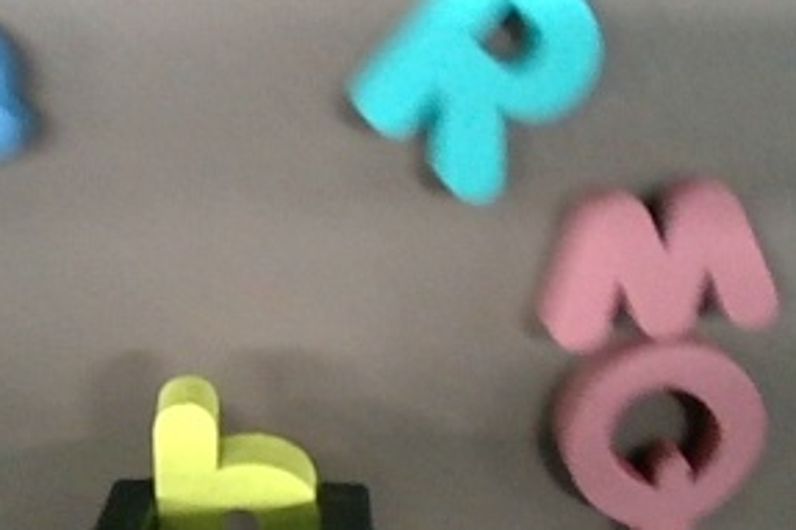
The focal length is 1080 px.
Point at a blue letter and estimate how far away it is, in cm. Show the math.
Position in the image: (436, 76)
Edge pixels: (417, 7), (547, 119)
Size in the image = √((547 - 417)² + (119 - 7)²) = 172 px
Real size ≈ 2.6 cm
Depth = focal length × real size / size in the image = 1080 × 2.6 / 172 = 16.3 cm
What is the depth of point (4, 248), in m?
0.168
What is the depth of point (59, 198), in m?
0.166
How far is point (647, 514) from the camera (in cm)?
17.7
